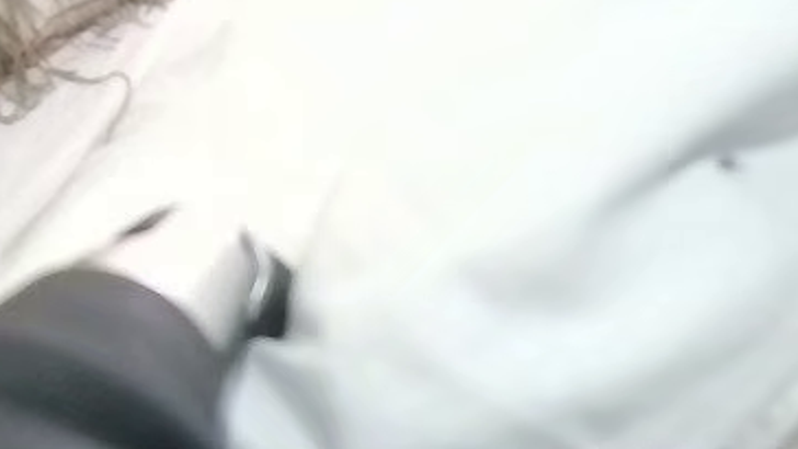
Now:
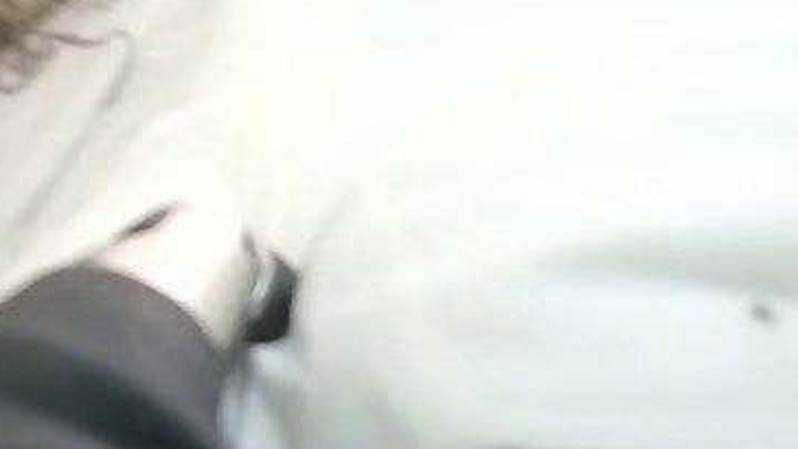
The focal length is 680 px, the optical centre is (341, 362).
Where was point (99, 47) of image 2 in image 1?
[98, 85]
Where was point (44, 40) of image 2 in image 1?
[44, 74]
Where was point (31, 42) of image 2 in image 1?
[31, 76]
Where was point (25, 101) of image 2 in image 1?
[21, 130]
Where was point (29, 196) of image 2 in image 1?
[21, 223]
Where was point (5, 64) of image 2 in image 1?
[4, 95]
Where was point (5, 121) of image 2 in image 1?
[1, 149]
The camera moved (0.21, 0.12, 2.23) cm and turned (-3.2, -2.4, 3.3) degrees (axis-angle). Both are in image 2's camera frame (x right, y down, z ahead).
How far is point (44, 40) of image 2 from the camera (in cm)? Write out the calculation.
Same point in image 1: (44, 74)
Lens distortion: too large to triangulate
Estimated depth ≈ 87.7 cm
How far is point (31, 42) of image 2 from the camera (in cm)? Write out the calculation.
Same point in image 1: (31, 76)
Lens distortion: too large to triangulate
Estimated depth ≈ 87.5 cm
